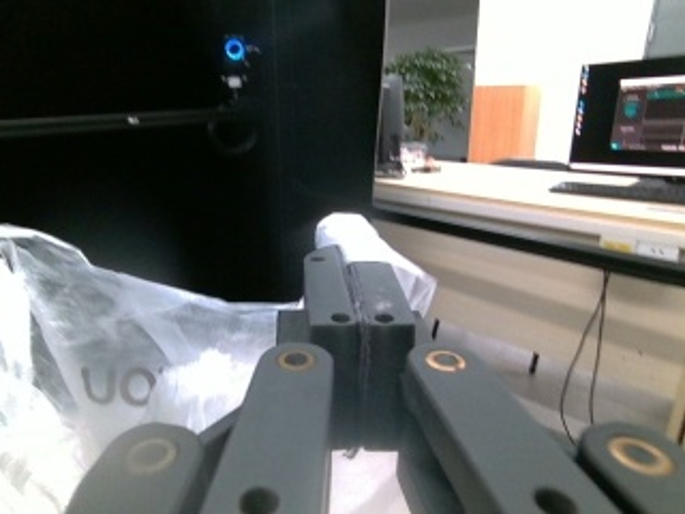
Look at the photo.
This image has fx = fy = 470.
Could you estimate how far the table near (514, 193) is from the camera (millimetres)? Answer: 1581 mm from the camera.
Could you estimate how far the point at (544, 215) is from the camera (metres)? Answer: It's 1.392 m away.
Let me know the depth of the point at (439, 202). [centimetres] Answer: I'd say 162.9 cm.
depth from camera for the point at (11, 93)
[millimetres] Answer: Estimated at 1078 mm.
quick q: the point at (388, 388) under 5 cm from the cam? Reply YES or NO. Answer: NO.
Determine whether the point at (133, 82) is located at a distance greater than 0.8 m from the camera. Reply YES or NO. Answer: YES.
